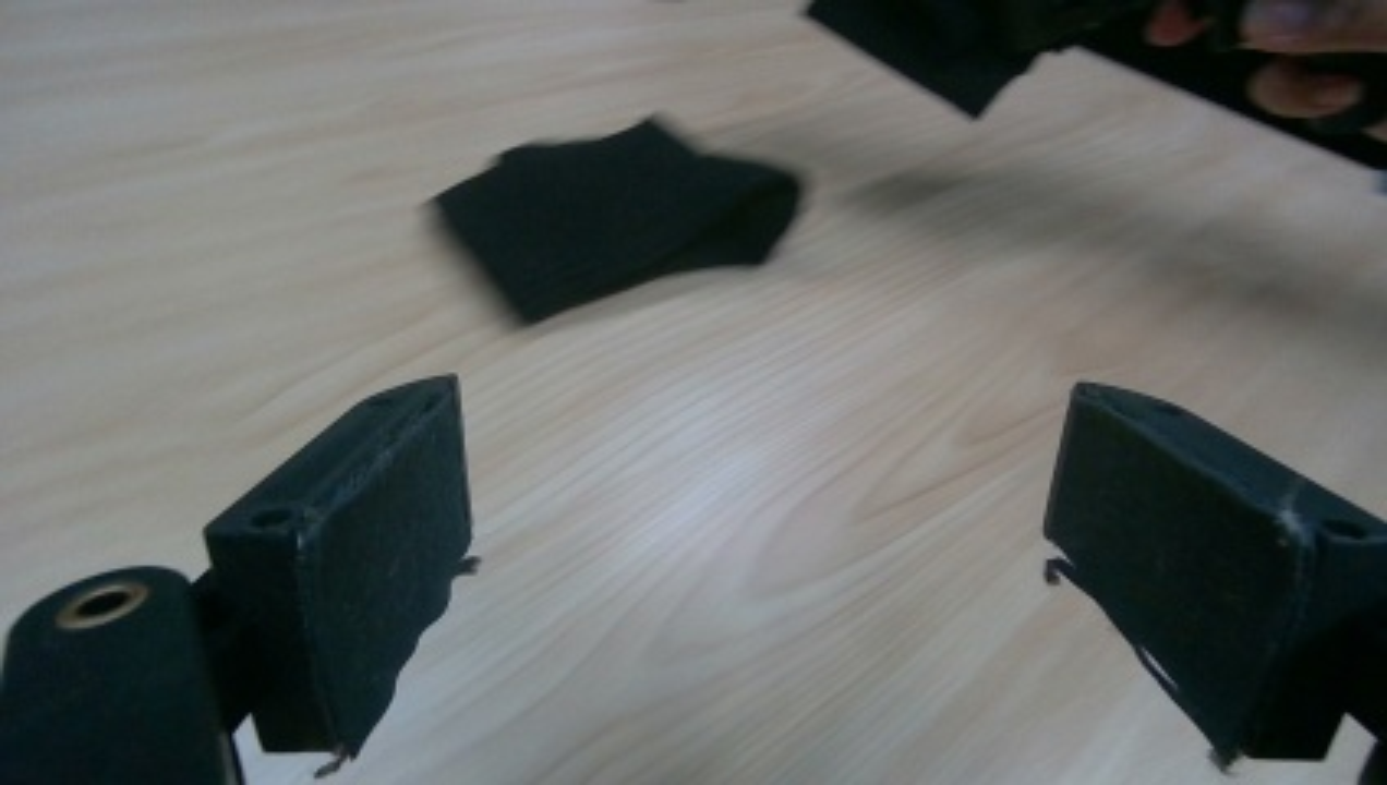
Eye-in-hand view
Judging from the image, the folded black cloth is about 11.3 centimetres long.
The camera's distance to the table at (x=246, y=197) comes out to 26.0 centimetres.
